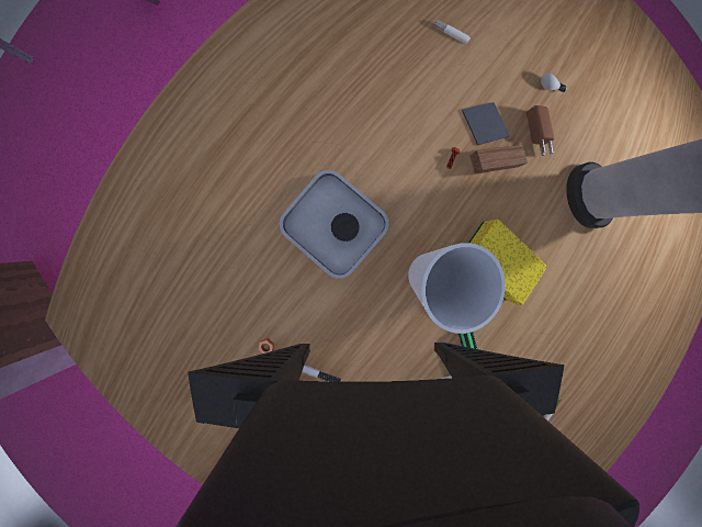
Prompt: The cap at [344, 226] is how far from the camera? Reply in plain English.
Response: 307 mm.

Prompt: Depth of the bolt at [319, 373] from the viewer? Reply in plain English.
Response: Roughly 329 mm from the viewpoint.

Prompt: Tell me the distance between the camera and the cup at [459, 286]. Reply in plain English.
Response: Roughly 304 mm from the viewpoint.

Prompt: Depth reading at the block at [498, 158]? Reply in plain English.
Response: Roughly 306 mm.

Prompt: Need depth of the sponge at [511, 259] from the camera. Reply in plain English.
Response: The sponge at [511, 259] sits about 297 mm away.

